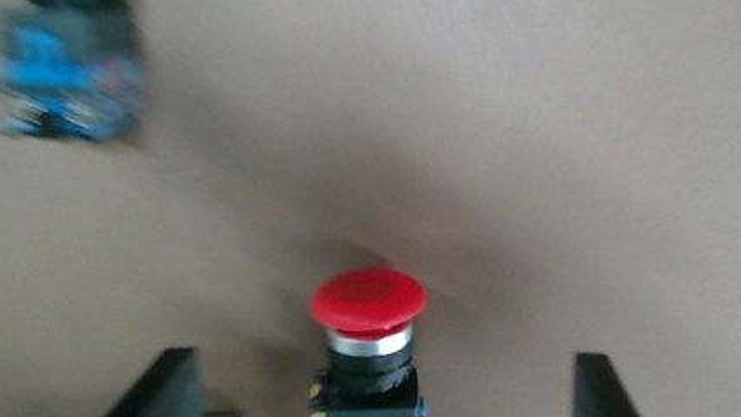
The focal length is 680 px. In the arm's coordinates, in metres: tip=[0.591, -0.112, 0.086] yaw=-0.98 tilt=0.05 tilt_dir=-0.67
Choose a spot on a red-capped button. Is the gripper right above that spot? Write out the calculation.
Red-capped button: at (368, 303)
Going straight down, the gripper lands at: (393, 281)
Offset right in the image ≈ -0.008 m
Offset up in the image ≈ -0.004 m
Image right, in the arm's axes = (cos(yaw), sin(yaw)) = (cos(-0.98), sin(-0.98)) = (0.557, -0.830)
Image up, in the arm's axes = (-sin(yaw), cos(yaw)) = (0.830, 0.557)
Move = offset right · image right + offset up · image up = -0.008 · (0.557, -0.830) + (-0.004) · (0.830, 0.557) = (-0.008, 0.004) m
New position = tip + move = (0.591, -0.112) + (-0.008, 0.004) = (0.583, -0.108) m
Length of the move = √((-0.008)² + 0.004²) = 0.009 m
Lined up (within 0.02 m)? 0.009 < 0.02, so yes
